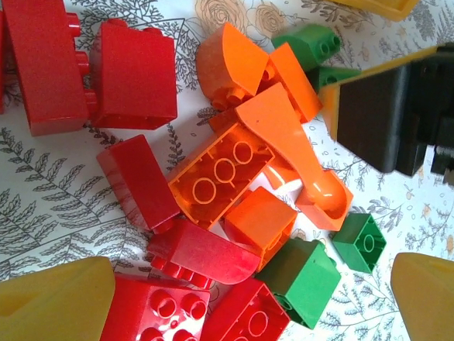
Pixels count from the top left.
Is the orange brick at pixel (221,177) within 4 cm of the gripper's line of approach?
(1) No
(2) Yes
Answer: 2
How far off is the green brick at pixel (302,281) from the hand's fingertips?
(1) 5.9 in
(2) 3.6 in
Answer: 2
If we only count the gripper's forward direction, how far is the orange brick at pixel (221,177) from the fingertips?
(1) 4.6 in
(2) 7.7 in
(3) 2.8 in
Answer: 3
